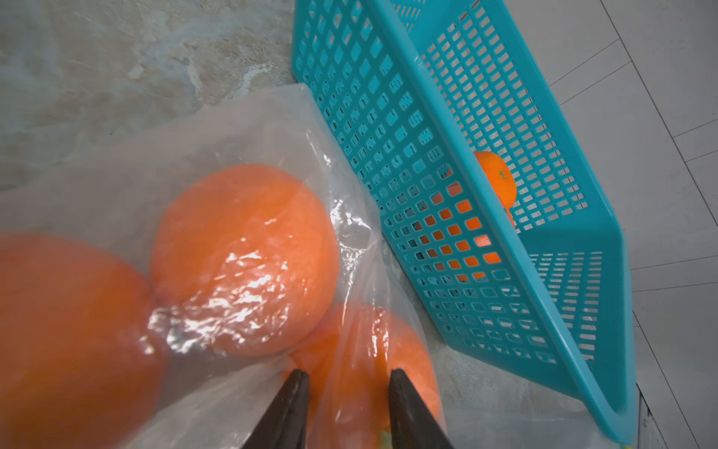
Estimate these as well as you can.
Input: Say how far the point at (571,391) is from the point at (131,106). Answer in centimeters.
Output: 28.6 centimeters
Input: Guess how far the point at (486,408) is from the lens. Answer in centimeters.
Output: 22.8 centimeters
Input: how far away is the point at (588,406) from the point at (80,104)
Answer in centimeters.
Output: 29.7 centimeters
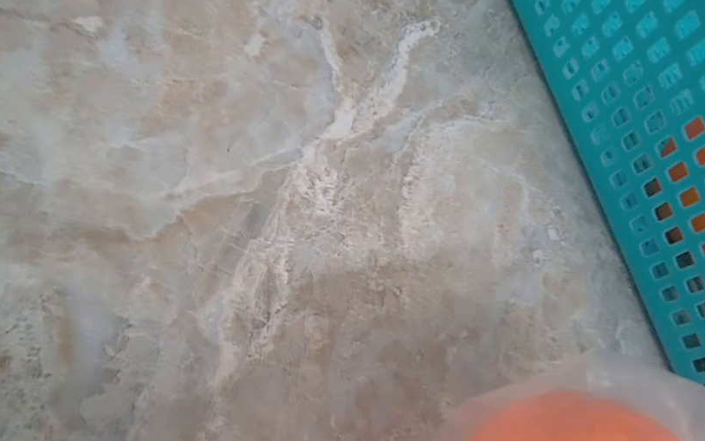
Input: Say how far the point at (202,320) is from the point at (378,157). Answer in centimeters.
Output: 9.2 centimeters
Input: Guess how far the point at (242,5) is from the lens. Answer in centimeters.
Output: 22.4 centimeters
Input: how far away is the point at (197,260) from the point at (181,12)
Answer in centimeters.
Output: 8.4 centimeters
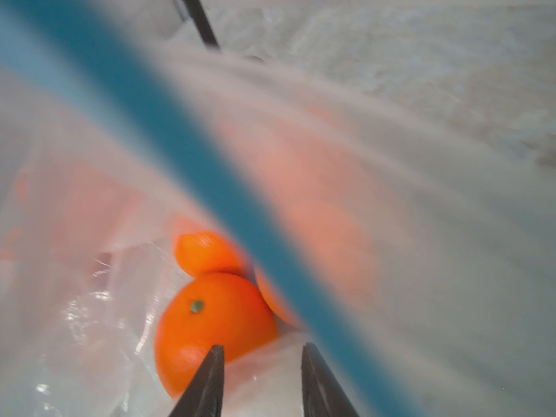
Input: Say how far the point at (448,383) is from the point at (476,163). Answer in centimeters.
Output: 15.9 centimeters
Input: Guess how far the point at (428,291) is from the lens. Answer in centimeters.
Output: 17.0 centimeters
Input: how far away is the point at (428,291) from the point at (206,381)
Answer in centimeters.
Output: 16.3 centimeters
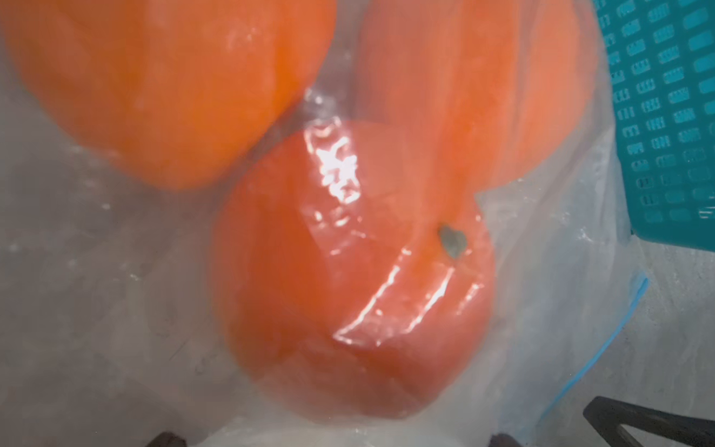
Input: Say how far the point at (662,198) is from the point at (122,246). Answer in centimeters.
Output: 29.6 centimeters
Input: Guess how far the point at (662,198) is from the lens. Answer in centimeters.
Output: 23.9 centimeters
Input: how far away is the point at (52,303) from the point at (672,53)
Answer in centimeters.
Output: 30.0 centimeters
